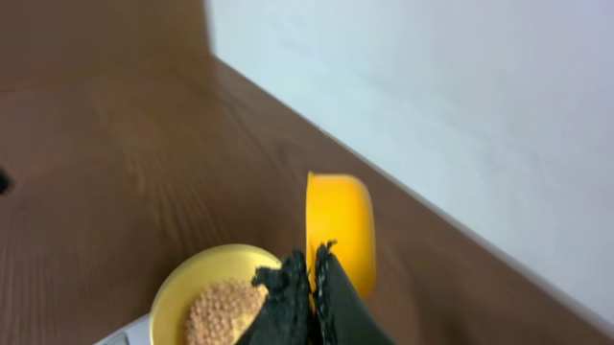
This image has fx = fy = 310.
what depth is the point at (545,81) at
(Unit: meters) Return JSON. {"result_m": 0.309}
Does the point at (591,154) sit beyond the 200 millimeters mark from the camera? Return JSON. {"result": true}
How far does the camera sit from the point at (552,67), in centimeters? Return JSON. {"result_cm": 30.1}
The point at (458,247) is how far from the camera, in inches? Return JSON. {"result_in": 16.1}
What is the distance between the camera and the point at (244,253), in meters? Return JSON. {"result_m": 0.303}
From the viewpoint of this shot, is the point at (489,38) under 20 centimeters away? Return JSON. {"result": false}
